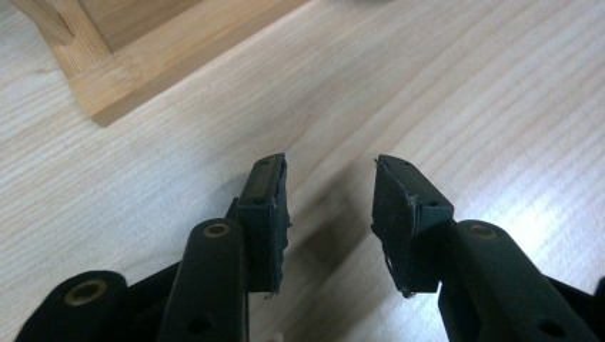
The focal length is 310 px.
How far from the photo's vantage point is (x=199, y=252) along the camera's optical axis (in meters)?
0.06

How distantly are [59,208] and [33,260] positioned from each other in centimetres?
2.0

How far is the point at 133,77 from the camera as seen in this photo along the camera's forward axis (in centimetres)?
12.3

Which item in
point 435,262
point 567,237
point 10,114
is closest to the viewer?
point 435,262

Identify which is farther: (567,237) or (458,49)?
(458,49)

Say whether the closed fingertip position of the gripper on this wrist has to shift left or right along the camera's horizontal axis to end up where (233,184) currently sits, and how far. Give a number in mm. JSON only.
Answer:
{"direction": "left", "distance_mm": 37}

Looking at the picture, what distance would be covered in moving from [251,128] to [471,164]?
0.09 metres

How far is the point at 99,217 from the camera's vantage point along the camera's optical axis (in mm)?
120

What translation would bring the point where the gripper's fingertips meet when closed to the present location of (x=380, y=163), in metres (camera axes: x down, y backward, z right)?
(-0.010, 0.022, 0.013)

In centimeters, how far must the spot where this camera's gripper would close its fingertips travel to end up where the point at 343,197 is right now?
0.8

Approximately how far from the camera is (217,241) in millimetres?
67

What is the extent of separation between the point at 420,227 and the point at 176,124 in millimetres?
104

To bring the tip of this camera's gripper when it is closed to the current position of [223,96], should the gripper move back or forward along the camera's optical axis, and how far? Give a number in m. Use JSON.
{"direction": "forward", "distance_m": 0.018}

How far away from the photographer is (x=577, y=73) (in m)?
0.13

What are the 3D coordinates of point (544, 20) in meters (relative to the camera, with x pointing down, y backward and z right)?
(-0.067, -0.137, 0.107)

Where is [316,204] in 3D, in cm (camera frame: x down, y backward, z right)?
(1.3, -11.8, 0.5)

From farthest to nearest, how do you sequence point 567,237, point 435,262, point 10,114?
1. point 10,114
2. point 567,237
3. point 435,262

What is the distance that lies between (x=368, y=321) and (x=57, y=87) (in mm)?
161

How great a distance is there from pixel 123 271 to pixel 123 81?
7.4 centimetres

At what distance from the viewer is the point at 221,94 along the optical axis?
132 mm

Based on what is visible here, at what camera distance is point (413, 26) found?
0.453ft

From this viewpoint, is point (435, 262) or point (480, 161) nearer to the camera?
point (435, 262)

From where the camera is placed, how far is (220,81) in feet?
0.44

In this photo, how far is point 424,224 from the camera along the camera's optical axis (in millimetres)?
72

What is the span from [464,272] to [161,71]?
0.408 ft

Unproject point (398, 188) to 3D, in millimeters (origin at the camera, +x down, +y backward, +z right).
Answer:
(4, -79, 25)
